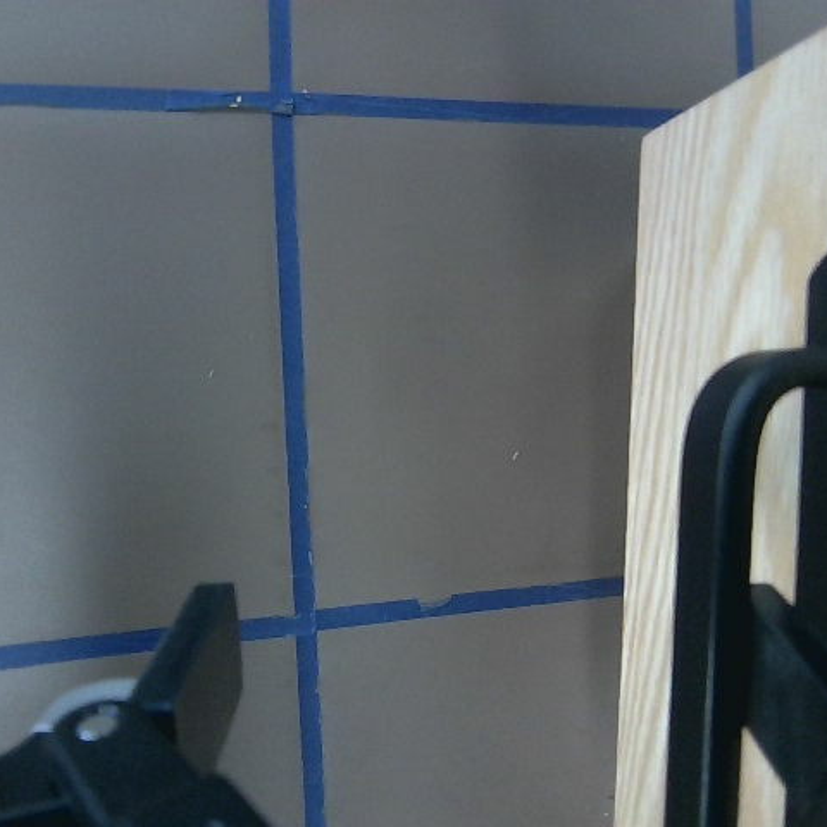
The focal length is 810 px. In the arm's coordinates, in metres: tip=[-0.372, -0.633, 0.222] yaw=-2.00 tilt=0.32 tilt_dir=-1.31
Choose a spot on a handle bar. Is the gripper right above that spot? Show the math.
Handle bar: at (717, 569)
Where the gripper would land: (343, 493)
Error right in the image ≈ 0.032 m
Error up in the image ≈ 0.011 m (measured parallel to the ground, though from here the point appears below the landing spot)
Image right, in the arm's axes = (cos(yaw), sin(yaw)) = (cos(-2.00), sin(-2.00)) = (-0.416, -0.909)
Image up, in the arm's axes = (-sin(yaw), cos(yaw)) = (0.909, -0.416)
Move = error right × image right + error up × image up = 0.032 × (-0.416, -0.909) + 0.011 × (0.909, -0.416) = (-0.003, -0.034) m
Target = tip + move = (-0.372, -0.633) + (-0.003, -0.034) = (-0.375, -0.667) m
Distance to move = √((-0.003)² + (-0.034)²) = 0.034 m
Lined up (within 0.02 m)? 0.034 ≥ 0.02, so no
